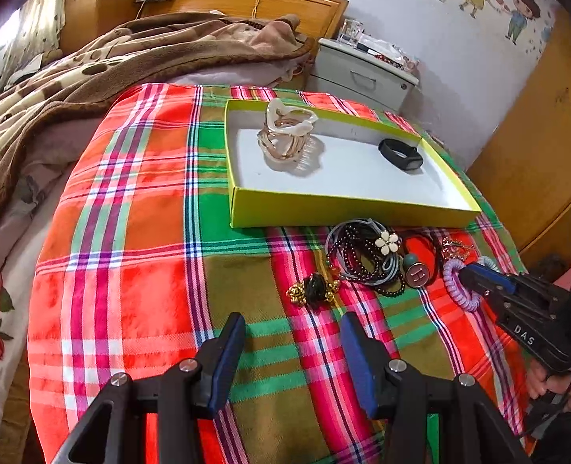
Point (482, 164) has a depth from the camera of 1.027 metres.
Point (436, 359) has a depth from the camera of 0.130 metres.
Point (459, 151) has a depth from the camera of 1.131 metres.
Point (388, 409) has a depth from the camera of 0.057 metres.
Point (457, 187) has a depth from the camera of 0.254 metres.
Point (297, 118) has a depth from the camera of 0.235 metres.
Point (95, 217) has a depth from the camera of 0.136 metres.
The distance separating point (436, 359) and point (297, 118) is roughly 0.250 metres.
